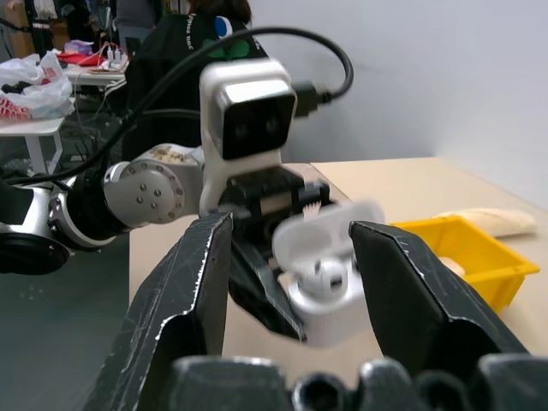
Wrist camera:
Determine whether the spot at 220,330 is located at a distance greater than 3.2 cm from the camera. Yes
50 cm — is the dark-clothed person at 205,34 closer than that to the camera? No
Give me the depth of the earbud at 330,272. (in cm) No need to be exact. About 12 cm from the camera.
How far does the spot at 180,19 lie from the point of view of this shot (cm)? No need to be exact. I'd say 96 cm.
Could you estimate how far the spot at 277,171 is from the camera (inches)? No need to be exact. Somewhere near 8 in.
